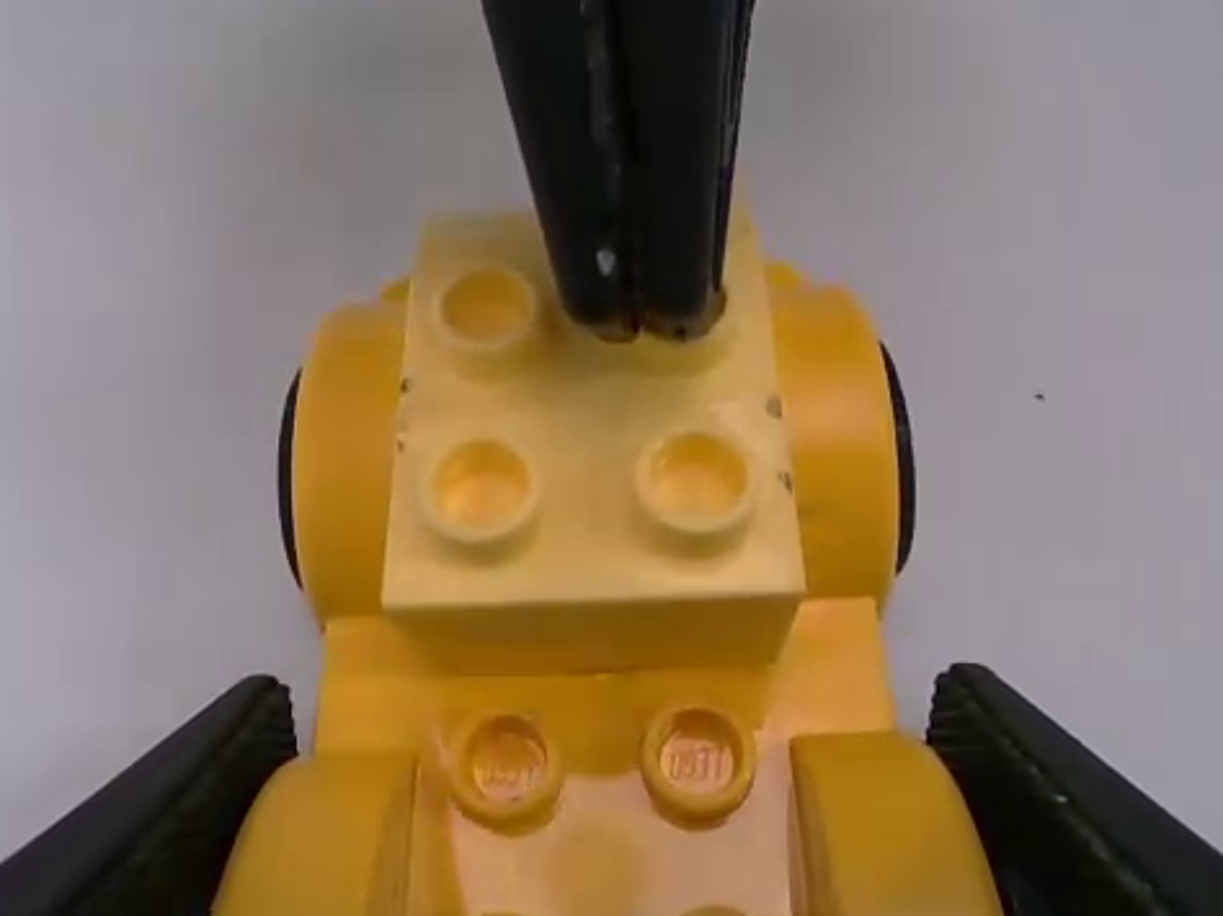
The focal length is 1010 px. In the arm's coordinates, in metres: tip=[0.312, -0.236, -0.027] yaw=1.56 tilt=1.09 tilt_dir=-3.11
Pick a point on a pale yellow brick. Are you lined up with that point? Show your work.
Pale yellow brick: pixel (602, 530)
Spot straight below the gripper: (613, 728)
Offset right in the picture ≈ 0.002 m
Offset up in the picture ≈ 0.007 m
Picture right, in the arm's axes = (cos(yaw), sin(yaw)) = (cos(1.56), sin(1.56)) = (0.011, 1.000)
Picture up, in the arm's axes = (-sin(yaw), cos(yaw)) = (-1.000, 0.011)
Move = offset right × picture right + offset up × picture up = 0.002 × (0.011, 1.000) + 0.007 × (-1.000, 0.011) = (-0.007, 0.002) m
New position = tip + move = (0.312, -0.236) + (-0.007, 0.002) = (0.305, -0.234) m
Distance to move = √((-0.007)² + 0.002²) = 0.007 m
Lined up (within 0.02 m)? 0.007 < 0.02, so yes
